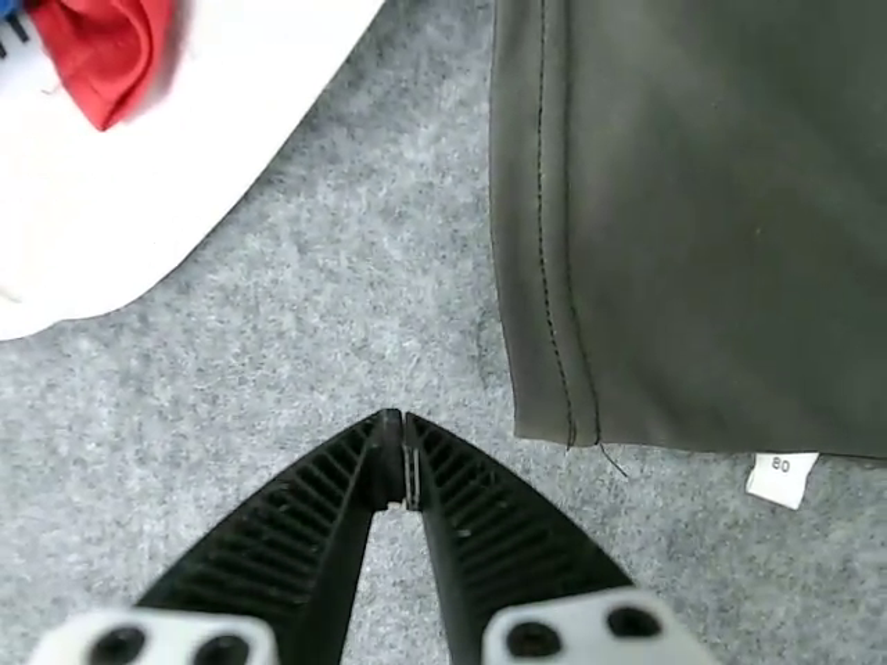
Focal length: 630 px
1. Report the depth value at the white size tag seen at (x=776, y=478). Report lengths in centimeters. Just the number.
16.9
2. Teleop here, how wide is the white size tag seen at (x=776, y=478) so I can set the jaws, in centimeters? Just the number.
1.4
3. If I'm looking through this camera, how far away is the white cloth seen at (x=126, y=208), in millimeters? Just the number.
153
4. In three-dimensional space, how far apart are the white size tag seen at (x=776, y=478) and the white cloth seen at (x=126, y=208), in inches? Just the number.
7.1
